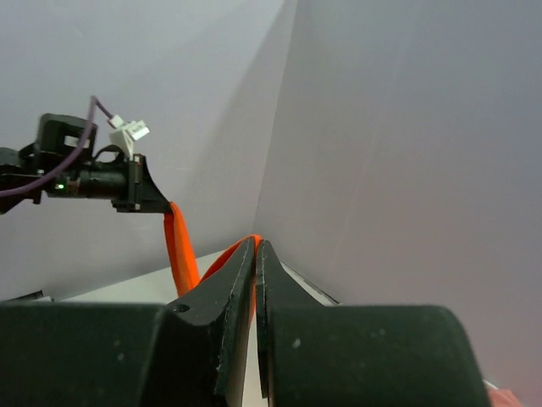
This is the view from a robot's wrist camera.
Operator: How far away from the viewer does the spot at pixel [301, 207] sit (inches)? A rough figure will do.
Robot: Close to 46 in.
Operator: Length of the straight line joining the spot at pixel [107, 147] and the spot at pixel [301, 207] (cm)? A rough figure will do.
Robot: The distance is about 74 cm.
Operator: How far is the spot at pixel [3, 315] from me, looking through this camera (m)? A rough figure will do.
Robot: I'd say 0.03 m.
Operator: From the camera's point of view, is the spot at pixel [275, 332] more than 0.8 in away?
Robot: yes
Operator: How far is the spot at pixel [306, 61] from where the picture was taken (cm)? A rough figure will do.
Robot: Close to 106 cm.
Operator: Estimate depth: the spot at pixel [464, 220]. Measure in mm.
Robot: I'd estimate 806 mm.
